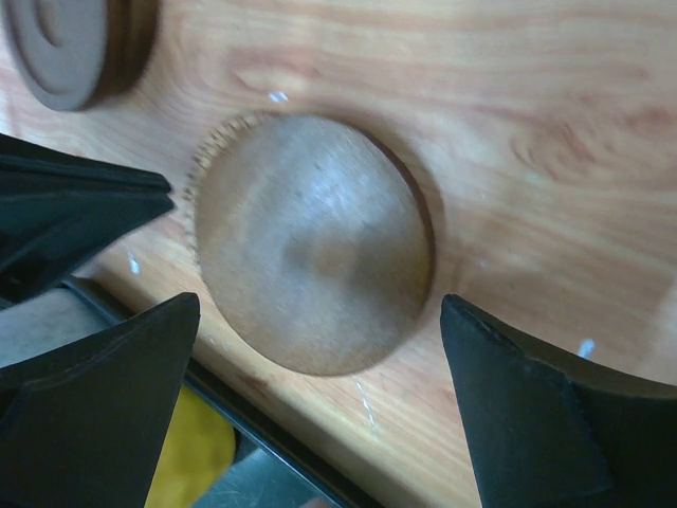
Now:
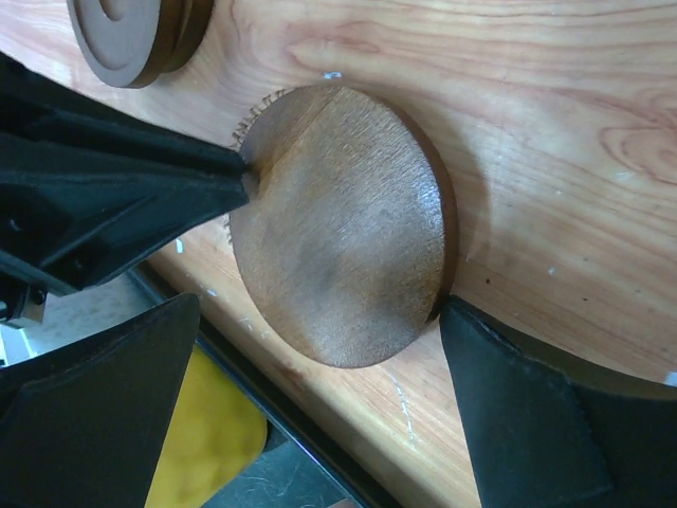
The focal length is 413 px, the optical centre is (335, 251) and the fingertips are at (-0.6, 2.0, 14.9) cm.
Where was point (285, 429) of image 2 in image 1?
[253, 435]
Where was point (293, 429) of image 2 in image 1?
[261, 434]
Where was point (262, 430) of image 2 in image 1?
[231, 441]
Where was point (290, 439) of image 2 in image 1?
[259, 445]
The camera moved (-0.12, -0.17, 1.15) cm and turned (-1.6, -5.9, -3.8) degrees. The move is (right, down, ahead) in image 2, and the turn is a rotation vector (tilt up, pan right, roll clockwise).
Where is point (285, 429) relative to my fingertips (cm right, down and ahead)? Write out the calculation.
In image 1: (253, 435)
Lens distortion: small, but there's too little parallax to triangulate reliably
Depth ≈ 19.2 cm
Right of the camera = (x − centre x) × depth ÷ focal length = (285 − 335) × 19.2 ÷ 413 = -2.3 cm
Down from the camera = (y − centre y) × depth ÷ focal length = (429 − 251) × 19.2 ÷ 413 = 8.3 cm
Offset = (right, down, depth) − fingertips = (-2.3, 8.3, 19.2) − (-0.6, 2.0, 14.9) = (-1.7, 6.3, 4.3) cm
Between the fingers? no
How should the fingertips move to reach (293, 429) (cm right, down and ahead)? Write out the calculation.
In image 1: (261, 434)
Lens distortion: small, but there's too little parallax to triangulate reliably
Depth ≈ 19.2 cm
Right of the camera = (x − centre x) × depth ÷ focal length = (293 − 335) × 19.2 ÷ 413 = -2.0 cm
Down from the camera = (y − centre y) × depth ÷ focal length = (429 − 251) × 19.2 ÷ 413 = 8.3 cm
Offset = (right, down, depth) − fingertips = (-2.0, 8.3, 19.2) − (-0.6, 2.0, 14.9) = (-1.4, 6.3, 4.3) cm
Between the fingers? no
